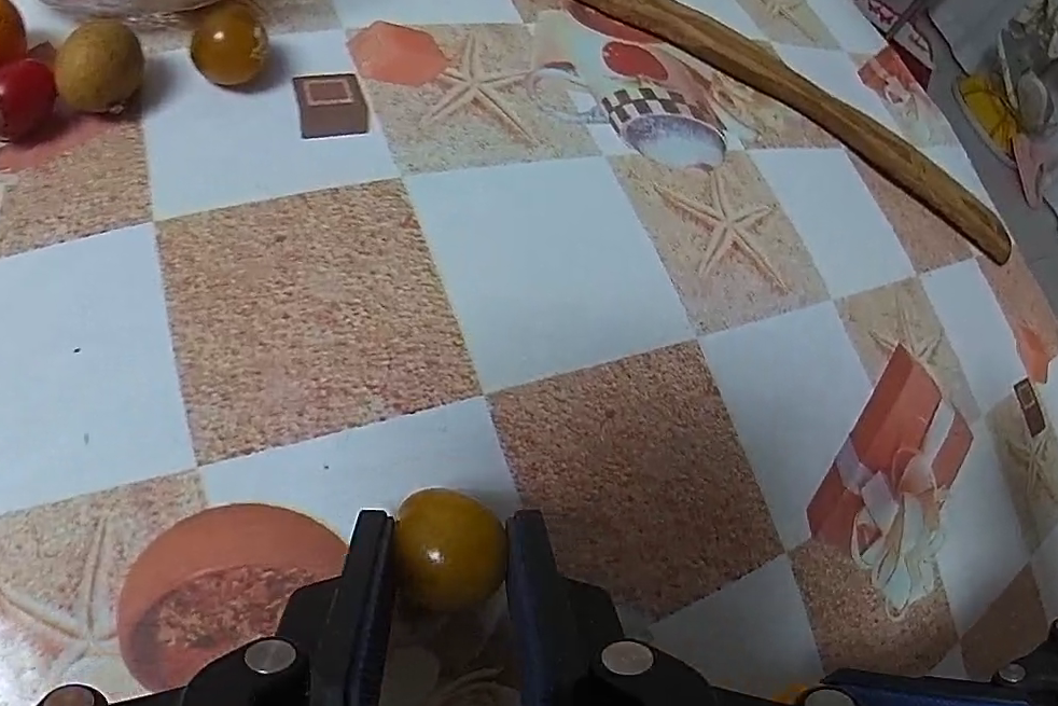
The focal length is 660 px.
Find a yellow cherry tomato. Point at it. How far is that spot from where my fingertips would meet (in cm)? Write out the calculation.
Where the fingertips would meet: pixel (450, 532), depth ≈ 13.1 cm
Yellow cherry tomato: pixel (447, 549), depth ≈ 11.5 cm
Forward = object depth − fingertip depth = 11.5 − 13.1 = -1.6 cm
Right of the fingertips ≈ 0.0 cm
Down from the fingertips ≈ -0.1 cm
Distance = √(forward² + right² + down²) = √((-1.6)² + 0.0² + (-0.1)²) = 1.6 cm
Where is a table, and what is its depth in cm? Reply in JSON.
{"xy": [284, 292], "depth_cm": 15.1}
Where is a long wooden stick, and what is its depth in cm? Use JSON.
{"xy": [672, 15], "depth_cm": 22.8}
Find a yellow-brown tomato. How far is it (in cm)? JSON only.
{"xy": [228, 44], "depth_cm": 15.8}
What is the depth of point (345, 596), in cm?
9.3
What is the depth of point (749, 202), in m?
0.21
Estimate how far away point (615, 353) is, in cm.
16.7
